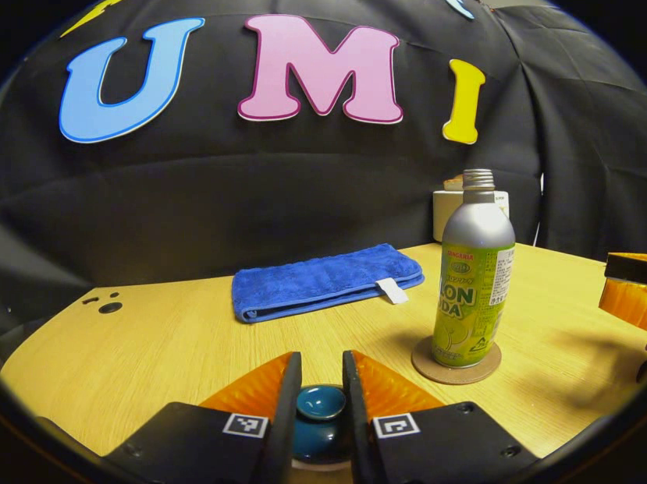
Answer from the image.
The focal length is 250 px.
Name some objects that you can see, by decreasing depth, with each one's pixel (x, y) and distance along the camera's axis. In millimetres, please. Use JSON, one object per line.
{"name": "white box", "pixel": [446, 203], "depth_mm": 601}
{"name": "yellow letter I", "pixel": [460, 128], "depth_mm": 543}
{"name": "pink letter M", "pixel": [393, 110], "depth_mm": 471}
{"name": "blue towel", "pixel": [272, 292], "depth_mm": 373}
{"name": "round brown coaster", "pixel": [422, 359], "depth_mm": 204}
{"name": "green aluminum bottle", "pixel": [478, 239], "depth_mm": 147}

